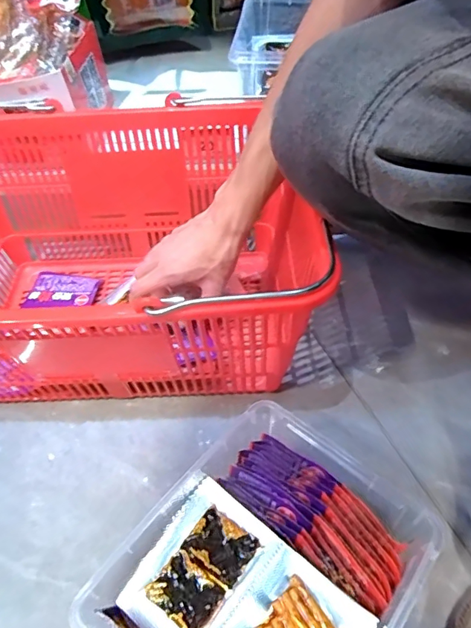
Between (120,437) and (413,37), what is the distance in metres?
0.42

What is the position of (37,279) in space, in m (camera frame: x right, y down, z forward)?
(-0.267, -0.047, 0.625)

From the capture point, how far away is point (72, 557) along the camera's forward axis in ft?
1.34

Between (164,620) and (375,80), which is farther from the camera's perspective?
(164,620)

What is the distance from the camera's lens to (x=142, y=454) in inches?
18.56

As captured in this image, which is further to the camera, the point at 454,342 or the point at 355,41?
the point at 454,342

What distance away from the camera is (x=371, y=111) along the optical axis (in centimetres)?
25.4

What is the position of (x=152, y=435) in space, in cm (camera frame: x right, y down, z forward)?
(-8.6, 12.6, 48.3)

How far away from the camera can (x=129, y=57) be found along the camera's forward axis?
0.76 m

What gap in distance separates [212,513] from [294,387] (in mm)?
209

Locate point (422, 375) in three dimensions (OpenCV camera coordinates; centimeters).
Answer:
(20.7, 6.8, 51.5)

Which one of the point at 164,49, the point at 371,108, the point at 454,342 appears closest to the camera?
the point at 371,108

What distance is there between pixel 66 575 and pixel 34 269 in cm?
39.5

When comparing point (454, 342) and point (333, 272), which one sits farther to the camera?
point (454, 342)

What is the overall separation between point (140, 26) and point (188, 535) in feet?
2.47

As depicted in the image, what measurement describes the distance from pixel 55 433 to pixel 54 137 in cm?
33.9

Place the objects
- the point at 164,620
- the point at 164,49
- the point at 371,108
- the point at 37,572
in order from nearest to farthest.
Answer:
the point at 371,108 < the point at 164,620 < the point at 37,572 < the point at 164,49

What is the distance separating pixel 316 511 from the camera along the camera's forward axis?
34.3cm

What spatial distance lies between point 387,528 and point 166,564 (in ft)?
0.51

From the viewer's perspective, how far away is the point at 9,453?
1.572ft

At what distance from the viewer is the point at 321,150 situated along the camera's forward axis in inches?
10.77

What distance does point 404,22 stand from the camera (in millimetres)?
270

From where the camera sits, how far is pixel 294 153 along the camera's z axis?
0.29 metres
